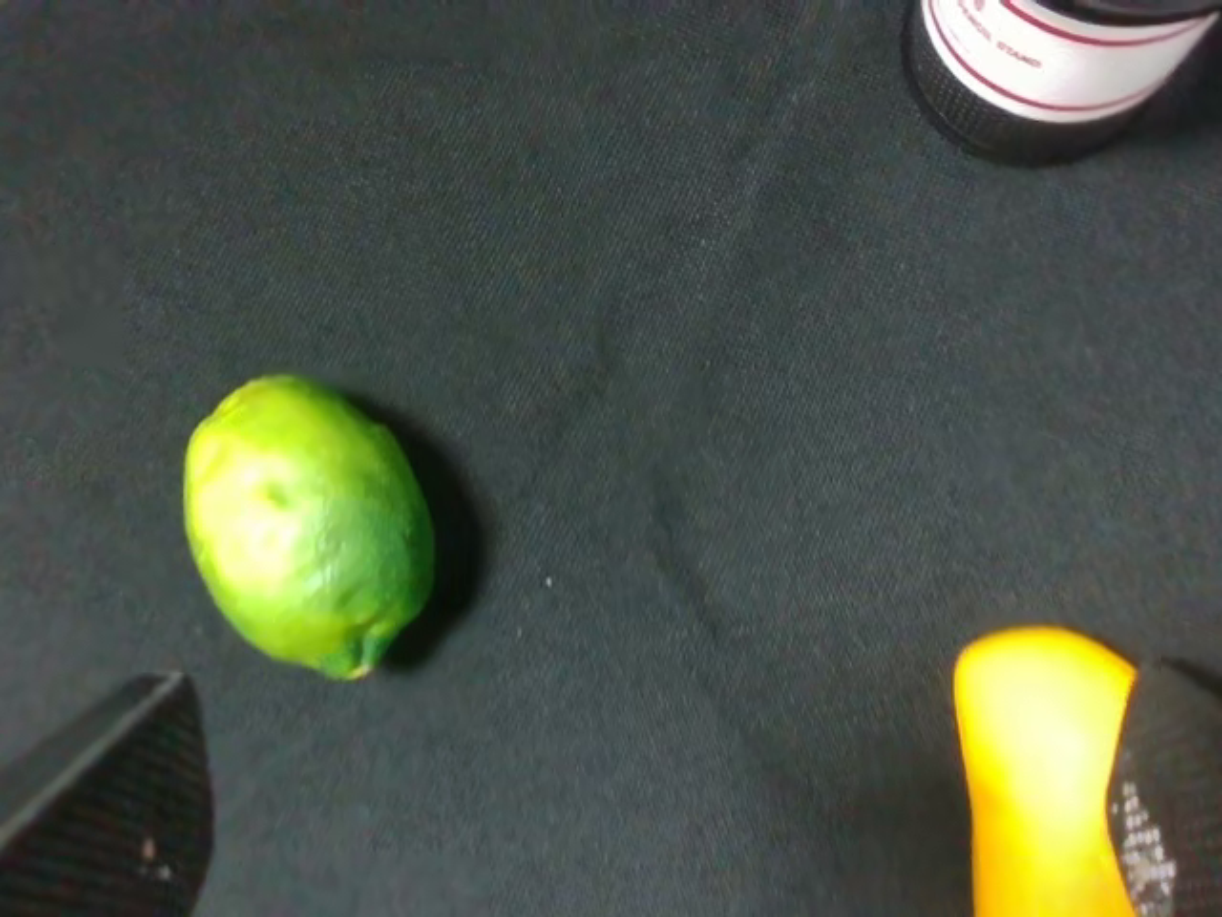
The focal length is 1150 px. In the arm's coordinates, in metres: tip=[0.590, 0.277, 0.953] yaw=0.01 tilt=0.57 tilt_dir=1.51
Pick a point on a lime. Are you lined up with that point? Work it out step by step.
Lime: at (304, 526)
Going straight down, the gripper lands at: (603, 694)
Offset right in the picture ≈ -0.078 m
Offset up in the picture ≈ 0.045 m
Picture right, in the arm's axes = (cos(yaw), sin(yaw)) = (cos(0.01), sin(0.01)) = (1.000, 0.010)
Picture up, in the arm's axes = (-sin(yaw), cos(yaw)) = (-0.010, 1.000)
Move = offset right × picture right + offset up × picture up = -0.078 × (1.000, 0.010) + 0.045 × (-0.010, 1.000) = (-0.078, 0.044) m
New position = tip + move = (0.590, 0.277) + (-0.078, 0.044) = (0.512, 0.321) m
Distance to move = √((-0.078)² + 0.044²) = 0.090 m
Lined up (within 0.02 m)? 0.090 ≥ 0.02, so no
